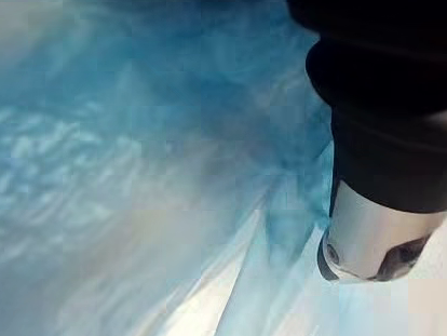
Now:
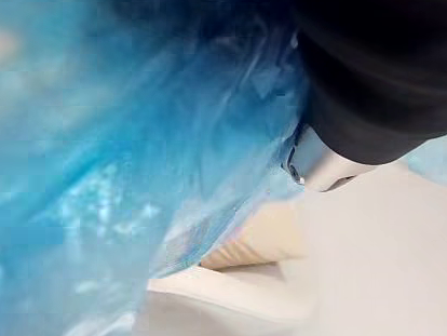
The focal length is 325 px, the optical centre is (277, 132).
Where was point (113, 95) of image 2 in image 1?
moved
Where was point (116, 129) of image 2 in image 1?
moved
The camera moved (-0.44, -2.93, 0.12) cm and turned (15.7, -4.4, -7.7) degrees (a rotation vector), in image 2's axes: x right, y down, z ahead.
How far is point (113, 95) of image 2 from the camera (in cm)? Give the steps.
Same point in image 1: it moved, so can't triangulate
Estimated depth ≈ 6.5 cm
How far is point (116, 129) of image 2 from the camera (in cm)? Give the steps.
Same point in image 1: it moved, so can't triangulate
Estimated depth ≈ 6.6 cm
